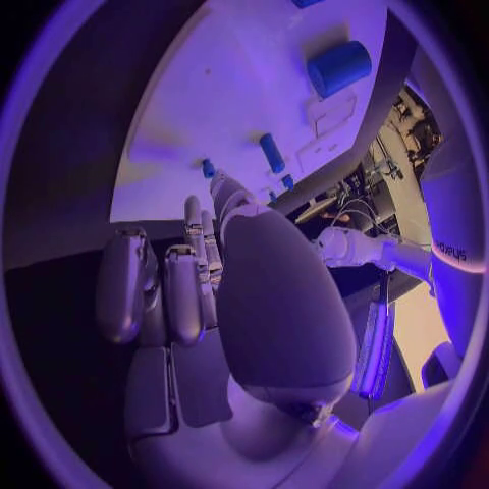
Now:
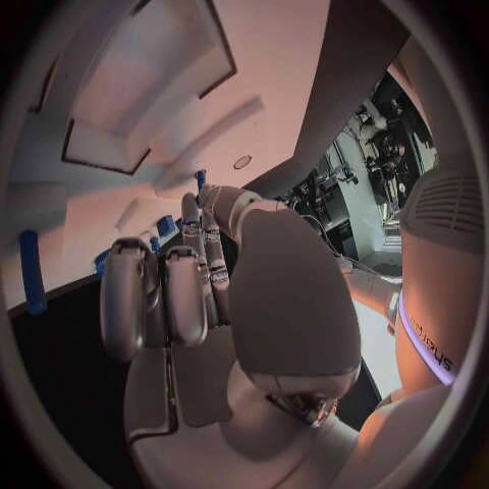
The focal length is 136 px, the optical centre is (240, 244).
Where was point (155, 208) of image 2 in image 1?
[289, 166]
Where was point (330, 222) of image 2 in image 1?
[378, 216]
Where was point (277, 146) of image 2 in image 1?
[346, 140]
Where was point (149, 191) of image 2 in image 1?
[296, 152]
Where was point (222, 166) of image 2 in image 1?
[325, 148]
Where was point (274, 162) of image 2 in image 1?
[342, 151]
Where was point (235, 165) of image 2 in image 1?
[329, 149]
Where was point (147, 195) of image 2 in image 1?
[293, 155]
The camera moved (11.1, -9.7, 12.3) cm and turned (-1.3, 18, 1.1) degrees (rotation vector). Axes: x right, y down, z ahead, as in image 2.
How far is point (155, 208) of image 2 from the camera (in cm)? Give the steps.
In image 1: (289, 166)
Lens distortion: too large to triangulate
Depth ≈ 13.5 cm
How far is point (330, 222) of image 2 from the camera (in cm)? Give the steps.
In image 1: (378, 216)
Lens distortion: too large to triangulate
Depth ≈ 122.6 cm
